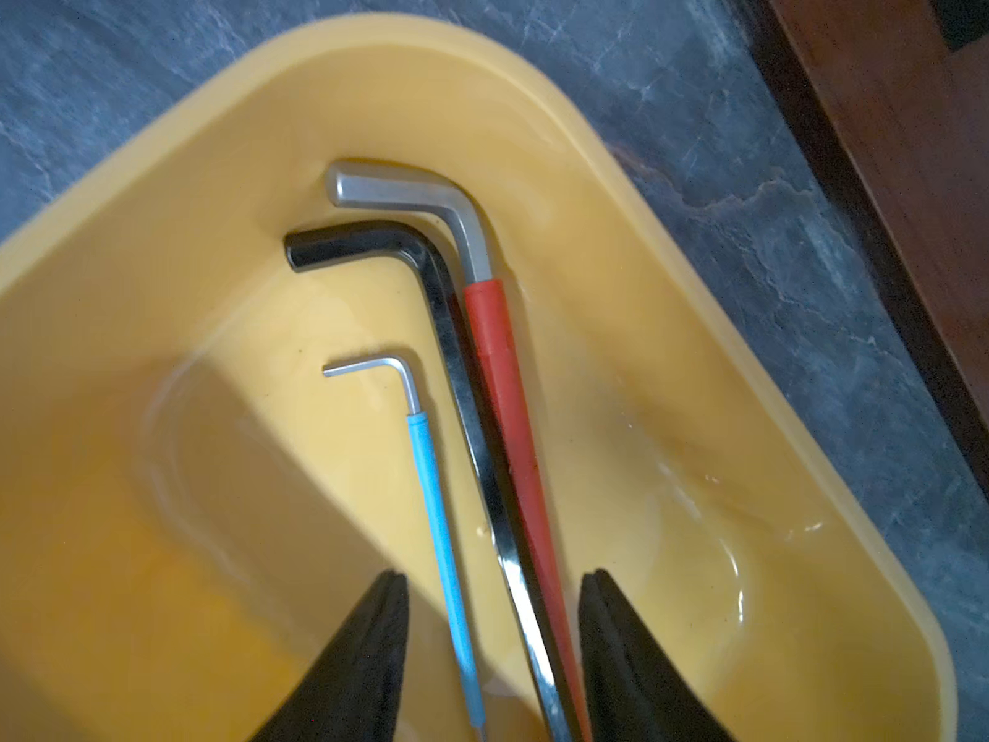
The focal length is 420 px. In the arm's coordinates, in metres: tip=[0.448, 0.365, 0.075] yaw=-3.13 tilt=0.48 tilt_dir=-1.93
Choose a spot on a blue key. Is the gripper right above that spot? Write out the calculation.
Blue key: pixel (440, 514)
Going straight down, the gripper lands at: (459, 513)
Offset right in the image: about -0.007 m
Offset up in the image: about 0.002 m
Image right, in the arm's axes = (cos(yaw), sin(yaw)) = (cos(-3.13), sin(-3.13)) = (-1.000, -0.012)
Image up, in the arm's axes = (-sin(yaw), cos(yaw)) = (0.012, -1.000)
Move = offset right * image right + offset up * image up = -0.007 * (-1.000, -0.012) + 0.002 * (0.012, -1.000) = (0.007, -0.002) m
Goal = tip + move = (0.448, 0.365) + (0.007, -0.002) = (0.455, 0.363) m
Length of the move = sqrt(0.007^2 + (-0.002)^2) = 0.007 m
Lined up (within 0.02 m)? 0.007 < 0.02, so yes
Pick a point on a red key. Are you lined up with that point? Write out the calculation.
Red key: pixel (504, 398)
Going straight down, the gripper lands at: (459, 513)
Offset right in the image: about 0.013 m
Offset up in the image: about 0.040 m
Image right, in the arm's axes = (cos(yaw), sin(yaw)) = (cos(-3.13), sin(-3.13)) = (-1.000, -0.012)
Image up, in the arm's axes = (-sin(yaw), cos(yaw)) = (0.012, -1.000)
Move = offset right * image right + offset up * image up = 0.013 * (-1.000, -0.012) + 0.040 * (0.012, -1.000) = (-0.013, -0.040) m
Goal = tip + move = (0.448, 0.365) + (-0.013, -0.040) = (0.435, 0.325) m
Length of the move = sqrt((-0.013)^2 + (-0.040)^2) = 0.042 m
Lined up (within 0.02 m)? 0.042 >= 0.02, so no
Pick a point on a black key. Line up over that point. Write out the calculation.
Black key: pixel (471, 411)
Going straight down, the gripper lands at: (459, 513)
Offset right in the image: about 0.002 m
Offset up in the image: about 0.036 m
Image right, in the arm's axes = (cos(yaw), sin(yaw)) = (cos(-3.13), sin(-3.13)) = (-1.000, -0.012)
Image up, in the arm's axes = (-sin(yaw), cos(yaw)) = (0.012, -1.000)
Move = offset right * image right + offset up * image up = 0.002 * (-1.000, -0.012) + 0.036 * (0.012, -1.000) = (-0.002, -0.036) m
Goal = tip + move = (0.448, 0.365) + (-0.002, -0.036) = (0.446, 0.329) m
Length of the move = sqrt((-0.002)^2 + (-0.036)^2) = 0.036 m
Lined up before the move (within 0.02 m)? 0.036 >= 0.02, so no
